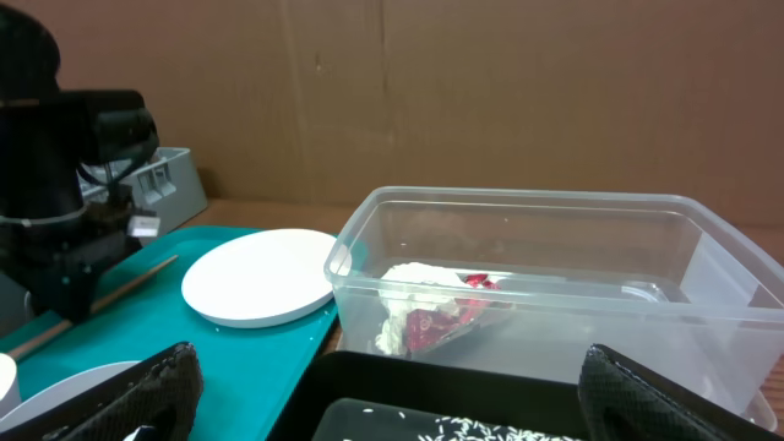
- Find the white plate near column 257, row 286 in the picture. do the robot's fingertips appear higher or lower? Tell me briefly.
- The robot's fingertips are lower in the picture.
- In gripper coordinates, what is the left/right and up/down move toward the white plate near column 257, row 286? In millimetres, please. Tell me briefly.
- Shift 149 millimetres to the left and 184 millimetres down.
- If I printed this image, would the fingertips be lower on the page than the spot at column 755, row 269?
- Yes.
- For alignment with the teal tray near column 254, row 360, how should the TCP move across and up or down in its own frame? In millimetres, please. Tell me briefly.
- Shift 121 millimetres to the left and 190 millimetres down.
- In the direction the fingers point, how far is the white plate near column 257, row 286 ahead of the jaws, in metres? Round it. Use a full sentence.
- Projected onto the approach axis, the distance from the fingertips to the white plate near column 257, row 286 comes to 0.30 metres.
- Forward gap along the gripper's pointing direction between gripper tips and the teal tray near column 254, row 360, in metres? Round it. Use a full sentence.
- The approach-axis offset between the TCP and the teal tray near column 254, row 360 is 0.20 metres.
